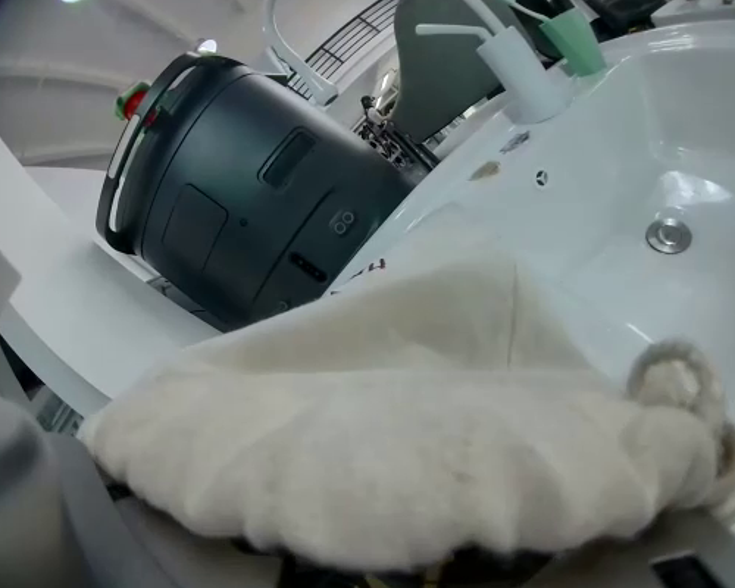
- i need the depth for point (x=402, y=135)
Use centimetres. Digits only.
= 57.1
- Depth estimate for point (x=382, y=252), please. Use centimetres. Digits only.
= 30.6
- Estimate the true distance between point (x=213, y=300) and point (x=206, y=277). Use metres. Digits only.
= 0.059
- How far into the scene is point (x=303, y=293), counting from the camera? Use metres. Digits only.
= 0.489
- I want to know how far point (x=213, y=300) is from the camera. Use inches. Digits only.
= 18.7
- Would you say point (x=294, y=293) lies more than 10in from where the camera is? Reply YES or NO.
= YES.
